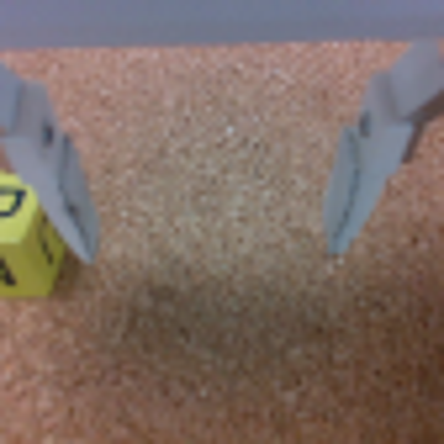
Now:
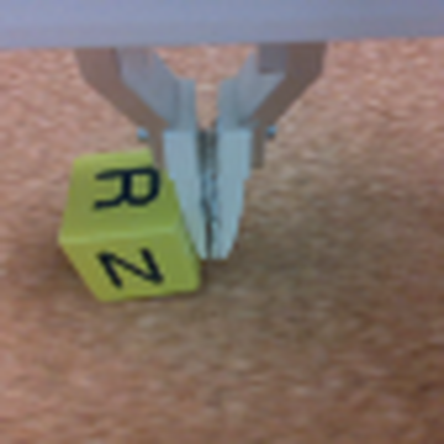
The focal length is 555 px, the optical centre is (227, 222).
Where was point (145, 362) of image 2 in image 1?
out of view
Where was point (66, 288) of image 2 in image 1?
out of view
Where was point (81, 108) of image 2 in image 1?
out of view
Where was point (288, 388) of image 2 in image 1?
out of view
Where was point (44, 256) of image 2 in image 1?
out of view
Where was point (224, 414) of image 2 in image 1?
out of view
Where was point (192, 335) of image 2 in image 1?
out of view
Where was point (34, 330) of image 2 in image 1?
out of view
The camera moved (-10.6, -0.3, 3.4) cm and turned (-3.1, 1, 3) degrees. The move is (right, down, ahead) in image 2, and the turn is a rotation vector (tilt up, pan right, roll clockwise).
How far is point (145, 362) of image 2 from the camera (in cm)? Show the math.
In image 1: out of view, so can't triangulate
Estimated depth ≈ 17.2 cm
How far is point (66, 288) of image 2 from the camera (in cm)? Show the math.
In image 1: out of view, so can't triangulate
Estimated depth ≈ 18.9 cm
